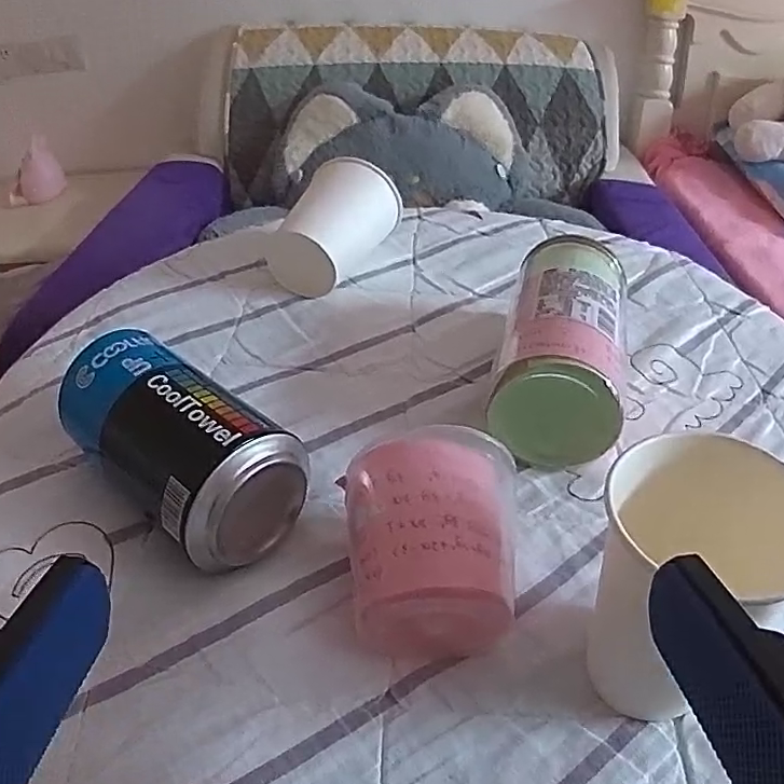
[request] For the white paper cup near <349, 204>, the stationary target, which direction must the green-and-pink can near <553, 408> be moved horizontally in the image?
[reply] left
[request] Measured from the camera, is the green-and-pink can near <553, 408> farther or closer than the white paper cup near <349, 204>?
[reply] closer
[request] If the robot picked up the white paper cup near <349, 204> and carried it to the pink plastic cup near <428, 496>, would that object end up farther from the camera or closer to it than where it started?
[reply] closer
[request] With the gripper camera view in mind, would the pink plastic cup near <428, 496> be narrower than 2.9 inches?
[reply] yep
[request] Image-space vertical direction needed to move the white paper cup near <349, 204> onto the green-and-pink can near <553, 408>: up or down?
[reply] down
[request] Is the white paper cup near <349, 204> narrow enough for gripper fingers that max out at 5 inches?
[reply] yep
[request] Using the pink plastic cup near <428, 496> as the anchor, say whether the green-and-pink can near <553, 408> is right or left of it in the image.
[reply] right
[request] On the screen, to get to the pink plastic cup near <428, 496>, which vertical direction does the white paper cup near <349, 204> need to take?
[reply] down
